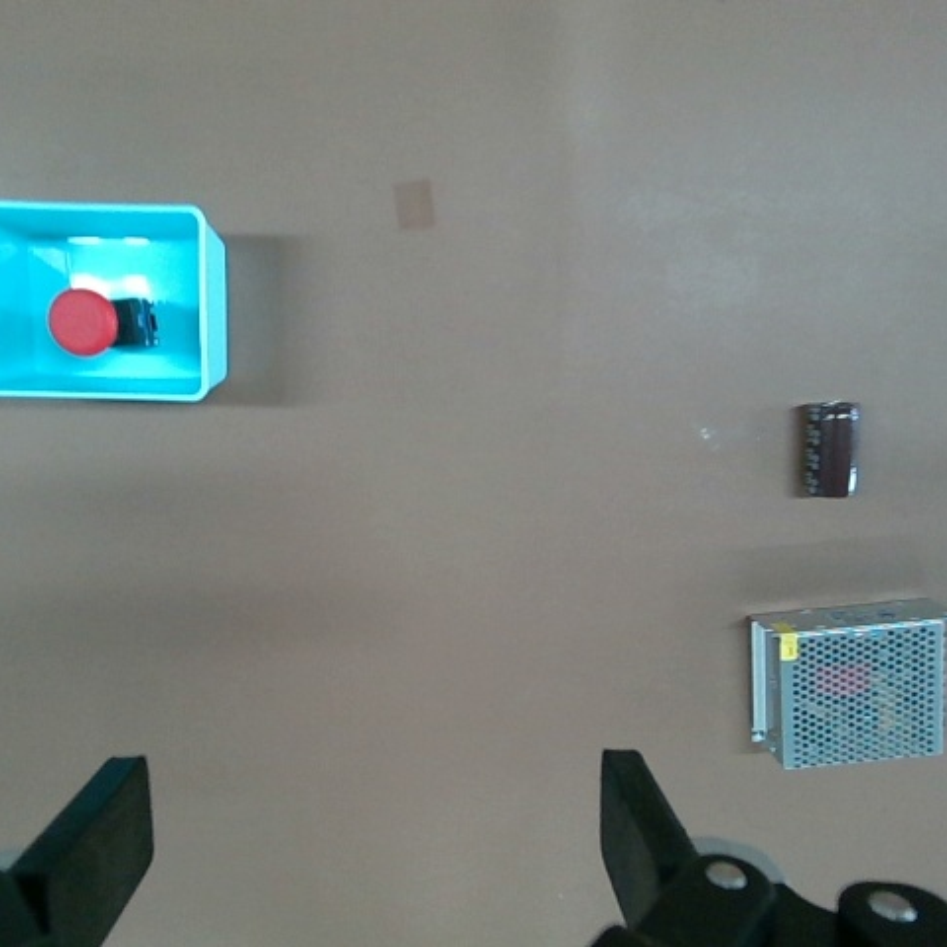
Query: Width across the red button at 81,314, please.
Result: around 1.5 inches
